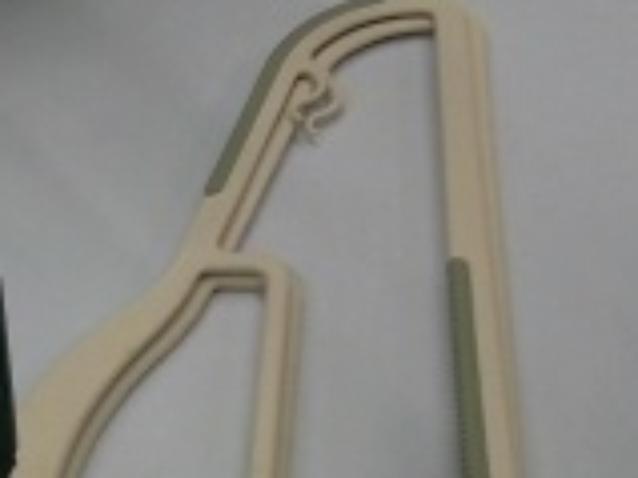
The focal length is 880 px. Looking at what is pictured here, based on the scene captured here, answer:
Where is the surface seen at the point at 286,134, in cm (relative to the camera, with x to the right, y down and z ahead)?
(-1.1, -3.5, 29.1)

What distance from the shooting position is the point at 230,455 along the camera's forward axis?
217 mm

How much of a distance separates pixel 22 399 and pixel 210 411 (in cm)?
5.1

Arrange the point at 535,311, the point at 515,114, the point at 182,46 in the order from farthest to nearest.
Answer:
the point at 182,46 > the point at 515,114 > the point at 535,311

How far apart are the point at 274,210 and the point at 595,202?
9.8 cm

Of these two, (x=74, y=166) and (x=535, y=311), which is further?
(x=74, y=166)

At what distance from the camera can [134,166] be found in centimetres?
29.0

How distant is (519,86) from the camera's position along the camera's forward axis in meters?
0.309

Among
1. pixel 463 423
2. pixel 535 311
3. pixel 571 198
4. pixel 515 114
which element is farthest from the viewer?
pixel 515 114

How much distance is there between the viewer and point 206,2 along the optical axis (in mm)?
355

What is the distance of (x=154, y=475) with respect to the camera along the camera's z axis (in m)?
0.213

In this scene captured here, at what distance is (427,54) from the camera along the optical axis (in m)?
0.325

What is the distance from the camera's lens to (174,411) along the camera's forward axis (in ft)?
0.740

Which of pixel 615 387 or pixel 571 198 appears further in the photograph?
pixel 571 198

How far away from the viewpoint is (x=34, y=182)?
0.942 feet

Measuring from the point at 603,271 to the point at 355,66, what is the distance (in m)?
0.122

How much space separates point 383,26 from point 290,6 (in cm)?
4.3

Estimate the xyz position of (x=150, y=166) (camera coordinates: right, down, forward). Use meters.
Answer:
(-0.056, -0.024, 0.290)

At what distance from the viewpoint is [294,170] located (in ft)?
0.934

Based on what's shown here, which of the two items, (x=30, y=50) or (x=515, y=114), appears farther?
(x=30, y=50)

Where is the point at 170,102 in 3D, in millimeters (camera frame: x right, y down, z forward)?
(-53, -49, 312)

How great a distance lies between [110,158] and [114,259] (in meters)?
0.046

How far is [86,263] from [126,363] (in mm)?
45
